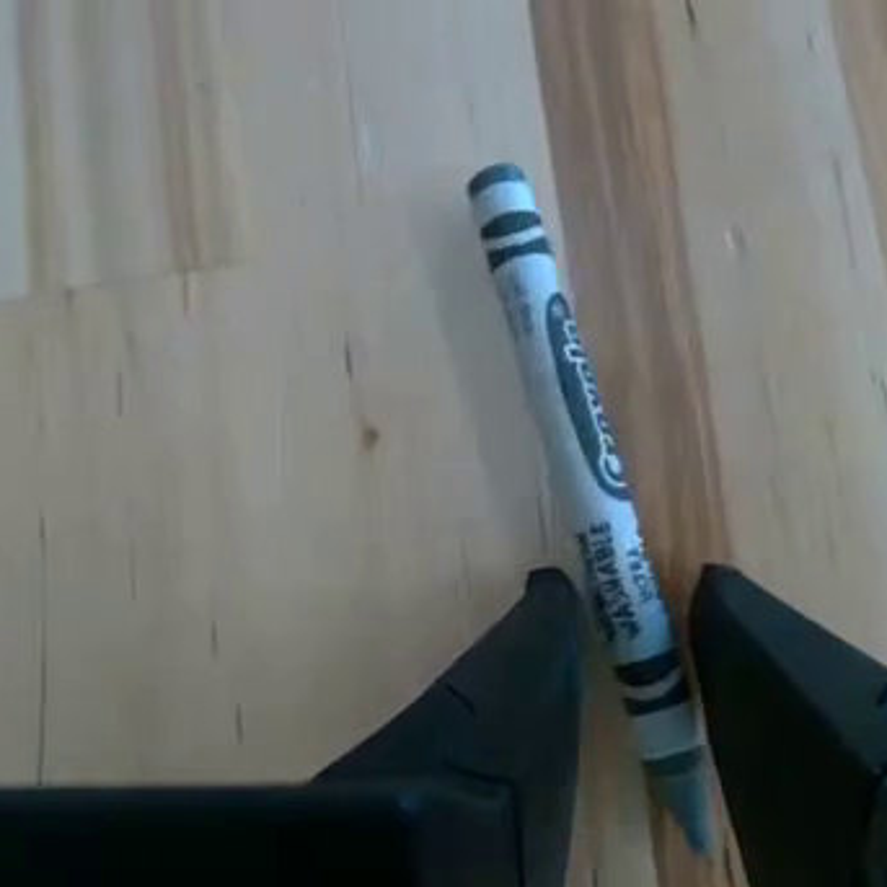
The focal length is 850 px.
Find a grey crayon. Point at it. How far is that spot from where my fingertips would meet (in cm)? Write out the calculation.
Where the fingertips would meet: at (652, 609), depth ≈ 10.9 cm
Grey crayon: at (583, 466), depth ≈ 10.6 cm
Ahead = object depth - fingertip depth = 10.6 - 10.9 = -0.3 cm
Right of the fingertips ≈ -0.9 cm
Down from the fingertips ≈ -1.8 cm
Total distance = √(ahead² + right² + down²) = √((-0.3)² + (-0.9)² + (-1.8)²) = 2.0 cm
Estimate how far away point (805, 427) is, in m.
0.111
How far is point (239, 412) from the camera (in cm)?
11.5
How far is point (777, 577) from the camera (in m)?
0.109
